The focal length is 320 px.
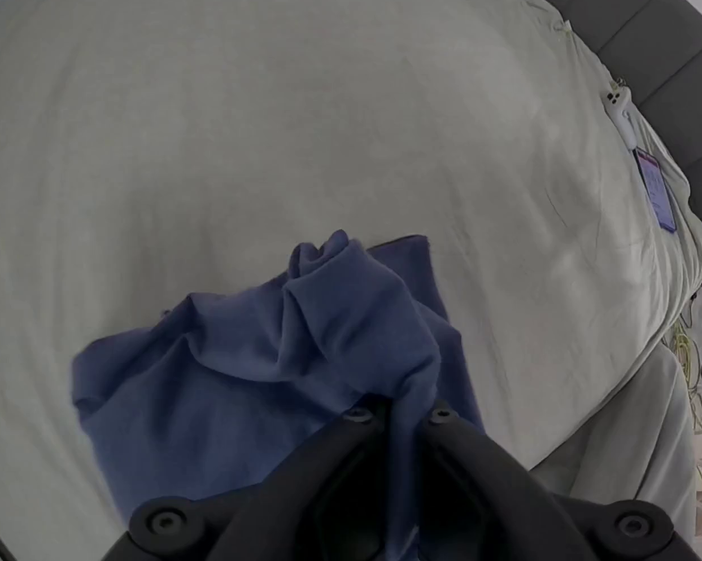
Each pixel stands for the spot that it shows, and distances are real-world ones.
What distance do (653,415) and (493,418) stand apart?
244 mm

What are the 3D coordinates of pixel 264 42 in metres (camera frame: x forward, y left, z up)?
(0.261, 0.099, 0.237)

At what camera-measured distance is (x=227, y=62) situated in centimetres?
24.3

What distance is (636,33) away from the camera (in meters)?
0.323

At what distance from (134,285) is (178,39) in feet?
0.852

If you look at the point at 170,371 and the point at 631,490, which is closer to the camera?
the point at 170,371

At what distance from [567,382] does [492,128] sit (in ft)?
0.887

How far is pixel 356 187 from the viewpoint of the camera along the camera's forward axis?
0.235 meters

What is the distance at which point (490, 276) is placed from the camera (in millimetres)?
239

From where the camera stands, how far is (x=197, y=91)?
0.747 ft

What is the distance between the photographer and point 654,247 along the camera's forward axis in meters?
0.311

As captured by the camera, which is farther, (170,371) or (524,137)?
(524,137)

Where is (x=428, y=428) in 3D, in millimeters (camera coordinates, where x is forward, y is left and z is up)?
(84, -21, -43)

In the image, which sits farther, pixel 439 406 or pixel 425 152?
pixel 425 152

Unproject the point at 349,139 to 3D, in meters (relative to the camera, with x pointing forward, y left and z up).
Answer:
(0.247, 0.004, 0.116)

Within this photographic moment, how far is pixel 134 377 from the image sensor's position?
6.02 inches

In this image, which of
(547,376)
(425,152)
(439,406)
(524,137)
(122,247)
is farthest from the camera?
(524,137)

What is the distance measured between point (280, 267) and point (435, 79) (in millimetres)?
269

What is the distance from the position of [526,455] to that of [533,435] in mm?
17

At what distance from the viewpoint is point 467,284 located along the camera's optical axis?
0.232 meters

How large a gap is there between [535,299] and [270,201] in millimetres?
228

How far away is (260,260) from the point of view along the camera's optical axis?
0.204 metres

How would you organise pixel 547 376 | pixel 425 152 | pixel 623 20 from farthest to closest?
pixel 623 20
pixel 425 152
pixel 547 376
